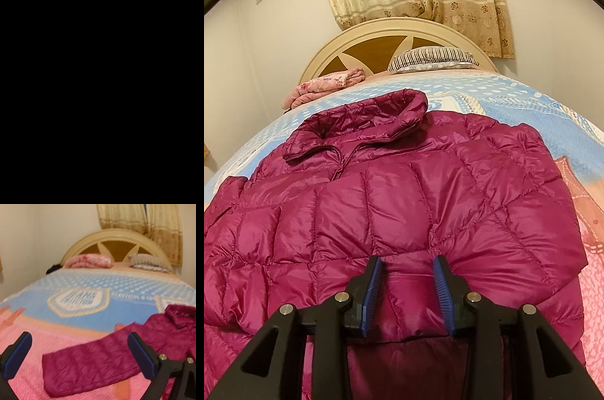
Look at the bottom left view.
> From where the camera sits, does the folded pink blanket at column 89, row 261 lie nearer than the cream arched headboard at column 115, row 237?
yes
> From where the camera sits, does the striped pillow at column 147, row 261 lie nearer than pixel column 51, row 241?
yes
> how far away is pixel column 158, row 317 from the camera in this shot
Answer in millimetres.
about 413 millimetres
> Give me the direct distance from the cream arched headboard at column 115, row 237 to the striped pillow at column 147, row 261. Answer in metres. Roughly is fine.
about 0.59 metres
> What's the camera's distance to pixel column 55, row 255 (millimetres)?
about 1752 millimetres
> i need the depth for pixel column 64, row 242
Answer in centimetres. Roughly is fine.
about 165 centimetres
